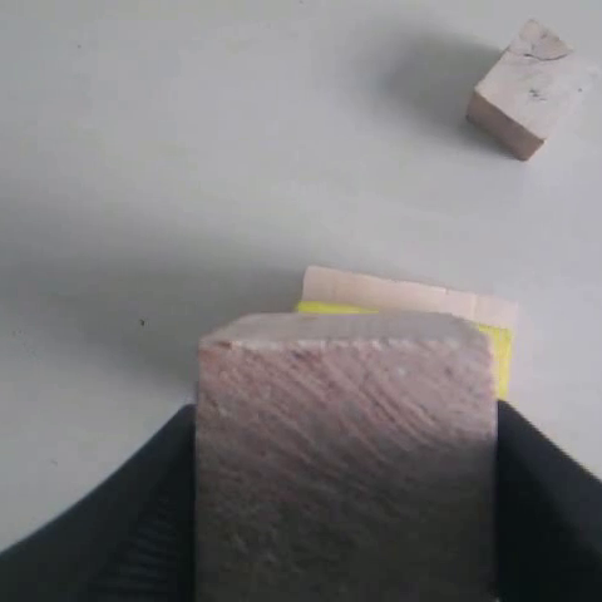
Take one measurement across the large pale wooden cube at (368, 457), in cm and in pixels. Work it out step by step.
Actual span ≈ 4.5 cm
Edges: (197, 457), (493, 457)
Span in the image = 493 - 197 = 296 px
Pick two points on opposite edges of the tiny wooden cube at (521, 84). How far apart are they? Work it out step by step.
Actual span ≈ 3.7 cm
Edges: (495, 63), (562, 117)
Span in the image = √((562 - 495)² + (117 - 63)²) = 86 px
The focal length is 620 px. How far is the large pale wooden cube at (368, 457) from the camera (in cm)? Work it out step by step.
Distance = focal length · actual span / span in the image = 620 · 4.5 / 296 = 9.4 cm
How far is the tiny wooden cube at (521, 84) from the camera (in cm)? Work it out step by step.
Distance = focal length · actual span / span in the image = 620 · 3.7 / 86 = 26.7 cm
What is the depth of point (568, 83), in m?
0.270
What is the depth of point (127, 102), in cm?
33.2
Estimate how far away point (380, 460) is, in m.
0.092
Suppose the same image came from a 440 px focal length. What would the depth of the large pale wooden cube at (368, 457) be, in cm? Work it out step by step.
Distance = focal length · actual span / span in the image = 440 · 4.5 / 296 = 6.7 cm
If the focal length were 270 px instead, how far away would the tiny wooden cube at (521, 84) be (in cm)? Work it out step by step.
Distance = focal length · actual span / span in the image = 270 · 3.7 / 86 = 11.6 cm
